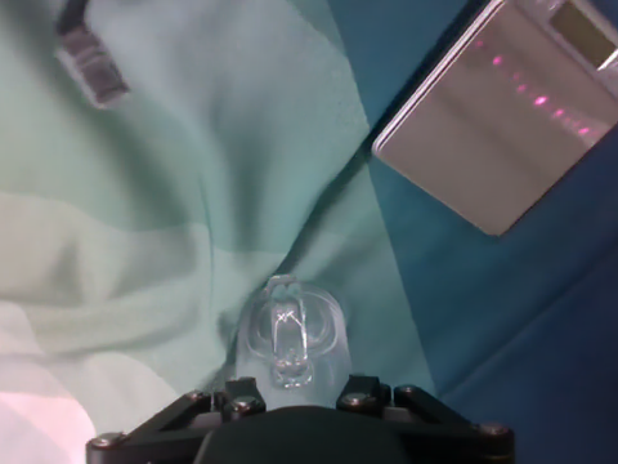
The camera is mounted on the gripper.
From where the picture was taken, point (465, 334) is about 0.421 m away.
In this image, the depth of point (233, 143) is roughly 0.326 m.
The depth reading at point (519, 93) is 0.318 m.
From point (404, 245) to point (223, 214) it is 0.120 m.
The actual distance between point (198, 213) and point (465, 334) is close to 0.211 m.
